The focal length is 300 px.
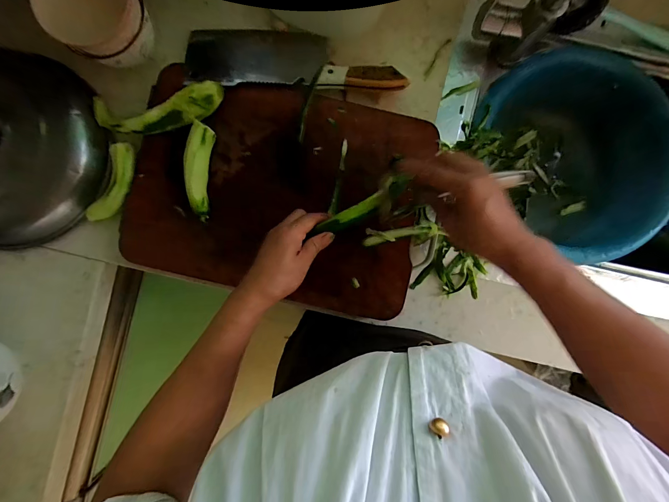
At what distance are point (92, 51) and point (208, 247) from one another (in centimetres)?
27.5

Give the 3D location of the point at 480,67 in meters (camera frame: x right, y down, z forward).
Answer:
(0.223, -0.279, 0.459)

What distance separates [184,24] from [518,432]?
606 mm

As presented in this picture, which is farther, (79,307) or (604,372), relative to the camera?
(79,307)

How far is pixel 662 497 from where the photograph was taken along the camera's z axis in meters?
0.145

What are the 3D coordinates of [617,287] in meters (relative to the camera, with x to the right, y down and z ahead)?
(0.411, 0.053, 0.438)

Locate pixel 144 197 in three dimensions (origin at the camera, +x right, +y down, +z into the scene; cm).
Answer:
(-25.6, -7.3, 40.6)

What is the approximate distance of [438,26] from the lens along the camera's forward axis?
0.446 m

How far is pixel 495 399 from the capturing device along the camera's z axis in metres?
0.198

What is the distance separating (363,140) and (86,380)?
54.7 cm

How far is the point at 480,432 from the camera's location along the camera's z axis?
178mm

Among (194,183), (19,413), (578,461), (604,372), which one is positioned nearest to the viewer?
(578,461)

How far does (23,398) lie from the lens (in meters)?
0.427

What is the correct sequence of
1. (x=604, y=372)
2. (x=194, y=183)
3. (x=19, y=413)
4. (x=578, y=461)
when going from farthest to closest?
(x=19, y=413) > (x=194, y=183) > (x=604, y=372) > (x=578, y=461)

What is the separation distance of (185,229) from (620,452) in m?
0.451

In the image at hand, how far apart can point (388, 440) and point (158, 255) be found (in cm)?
36.8

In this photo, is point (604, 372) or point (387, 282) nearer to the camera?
point (604, 372)

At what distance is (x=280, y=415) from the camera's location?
200 millimetres

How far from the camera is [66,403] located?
435mm

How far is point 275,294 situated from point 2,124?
41.3 centimetres

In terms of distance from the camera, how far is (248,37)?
1.417ft

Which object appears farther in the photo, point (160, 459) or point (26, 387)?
point (26, 387)

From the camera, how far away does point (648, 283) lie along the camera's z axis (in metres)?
0.440
